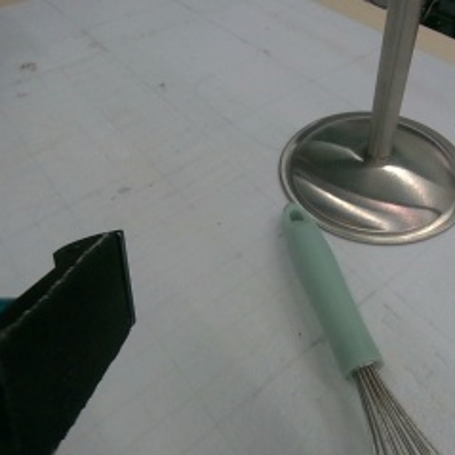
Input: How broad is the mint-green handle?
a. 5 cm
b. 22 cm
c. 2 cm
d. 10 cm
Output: c. 2 cm
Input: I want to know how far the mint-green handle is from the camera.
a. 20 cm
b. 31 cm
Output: a. 20 cm
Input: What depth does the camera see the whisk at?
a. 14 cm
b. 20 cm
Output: b. 20 cm
